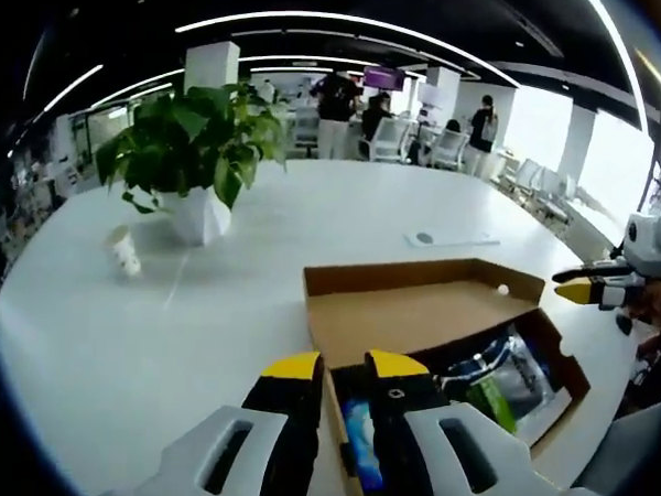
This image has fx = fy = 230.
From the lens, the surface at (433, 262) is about 33.7cm away.
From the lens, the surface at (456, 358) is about 20.4cm away.
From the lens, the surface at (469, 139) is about 270.7cm away.
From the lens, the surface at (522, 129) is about 330.2cm away.
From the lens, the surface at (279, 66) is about 489.1cm away.
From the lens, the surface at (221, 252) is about 40.4cm away.
